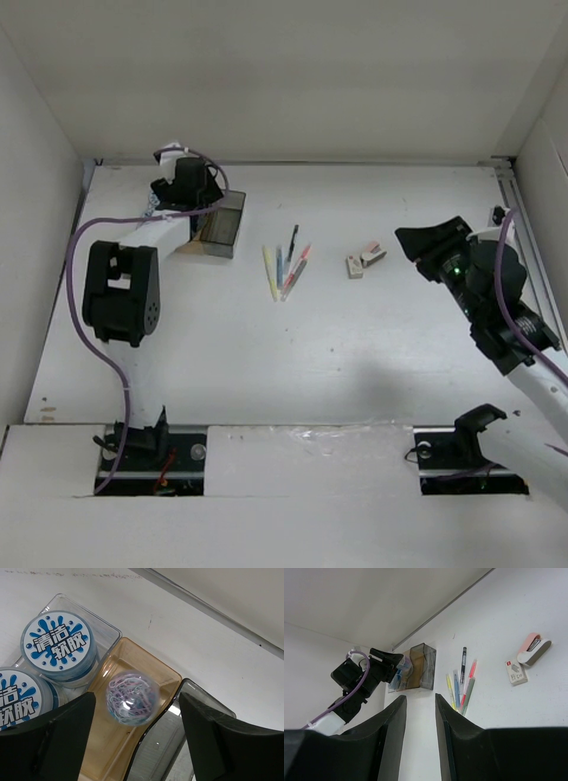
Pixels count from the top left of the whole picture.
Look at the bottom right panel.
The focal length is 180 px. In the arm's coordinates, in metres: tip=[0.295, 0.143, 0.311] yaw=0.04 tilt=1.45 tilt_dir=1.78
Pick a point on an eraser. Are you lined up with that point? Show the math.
Eraser: at (515, 672)
Spot straight below the gripper: (556, 732)
Error right in the image ≈ -0.030 m
Error up in the image ≈ 0.125 m
Image right, in the arm's axes = (cos(yaw), sin(yaw)) = (cos(0.04), sin(0.04)) = (0.999, 0.040)
Image up, in the arm's axes = (-sin(yaw), cos(yaw)) = (-0.040, 0.999)
Move = error right * image right + error up * image up = -0.030 * (0.999, 0.040) + 0.125 * (-0.040, 0.999) = (-0.035, 0.124) m
Goal = tip + move = (0.295, 0.143) + (-0.035, 0.124) = (0.260, 0.267) m
Distance to move = sqrt((-0.035)^2 + 0.124^2) = 0.129 m
Lined up (within 0.02 m)? 0.129 >= 0.02, so no
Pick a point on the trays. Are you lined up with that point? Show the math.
Trays: at (422, 672)
Spot straight below the gripper: (556, 732)
Error right in the image ≈ -0.310 m
Error up in the image ≈ 0.238 m
Image right, in the arm's axes = (cos(yaw), sin(yaw)) = (cos(0.04), sin(0.04)) = (0.999, 0.040)
Image up, in the arm's axes = (-sin(yaw), cos(yaw)) = (-0.040, 0.999)
Move = error right * image right + error up * image up = -0.310 * (0.999, 0.040) + 0.238 * (-0.040, 0.999) = (-0.319, 0.225) m
Goal = tip + move = (0.295, 0.143) + (-0.319, 0.225) = (-0.024, 0.368) m
Distance to move = sqrt((-0.319)^2 + 0.225^2) = 0.390 m
Lined up (within 0.02 m)? 0.390 >= 0.02, so no
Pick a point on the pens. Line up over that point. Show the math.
Pens: at (461, 685)
Spot straight below the gripper: (556, 732)
Error right in the image ≈ -0.189 m
Error up in the image ≈ 0.159 m
Image right, in the arm's axes = (cos(yaw), sin(yaw)) = (cos(0.04), sin(0.04)) = (0.999, 0.040)
Image up, in the arm's axes = (-sin(yaw), cos(yaw)) = (-0.040, 0.999)
Move = error right * image right + error up * image up = -0.189 * (0.999, 0.040) + 0.159 * (-0.040, 0.999) = (-0.195, 0.151) m
Goal = tip + move = (0.295, 0.143) + (-0.195, 0.151) = (0.100, 0.294) m
Distance to move = sqrt((-0.195)^2 + 0.151^2) = 0.247 m
Lined up already (within 0.02 m)? 0.247 >= 0.02, so no
